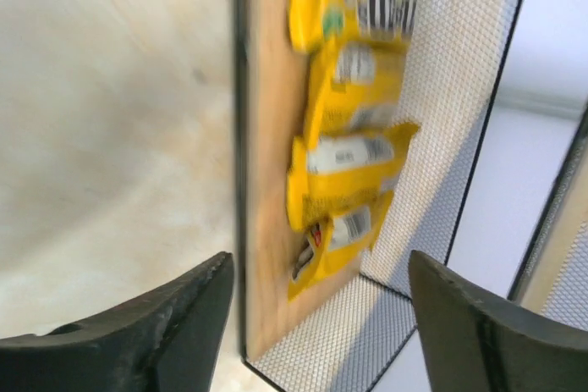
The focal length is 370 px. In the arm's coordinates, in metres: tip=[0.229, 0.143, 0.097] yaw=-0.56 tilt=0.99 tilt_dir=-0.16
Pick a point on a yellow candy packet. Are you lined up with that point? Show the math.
Yellow candy packet: at (355, 69)
Going straight down, the gripper lands at: (184, 192)
Offset right in the image ≈ 0.093 m
Offset up in the image ≈ 0.053 m
Image right, in the arm's axes = (cos(yaw), sin(yaw)) = (cos(-0.56), sin(-0.56)) = (0.847, -0.531)
Image up, in the arm's axes = (-sin(yaw), cos(yaw)) = (0.531, 0.847)
Move = offset right × image right + offset up × image up = 0.093 × (0.847, -0.531) + 0.053 × (0.531, 0.847) = (0.107, -0.004) m
New position = tip + move = (0.229, 0.143) + (0.107, -0.004) = (0.336, 0.139) m
Length of the move = √(0.107² + (-0.004)²) = 0.107 m
Lined up (within 0.02 m)? 0.107 ≥ 0.02, so no
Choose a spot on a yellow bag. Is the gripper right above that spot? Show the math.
Yellow bag: at (341, 173)
Going straight down, the gripper lands at: (184, 192)
Offset right in the image ≈ 0.090 m
Offset up in the image ≈ -0.013 m (as if seen from straight overhead; perspective puts the point's pixel above the landing spot)
Image right, in the arm's axes = (cos(yaw), sin(yaw)) = (cos(-0.56), sin(-0.56)) = (0.847, -0.531)
Image up, in the arm's axes = (-sin(yaw), cos(yaw)) = (0.531, 0.847)
Move = offset right × image right + offset up × image up = 0.090 × (0.847, -0.531) + (-0.013) × (0.531, 0.847) = (0.069, -0.059) m
New position = tip + move = (0.229, 0.143) + (0.069, -0.059) = (0.298, 0.084) m
Length of the move = √(0.069² + (-0.059)²) = 0.091 m
Lined up (within 0.02 m)? 0.091 ≥ 0.02, so no
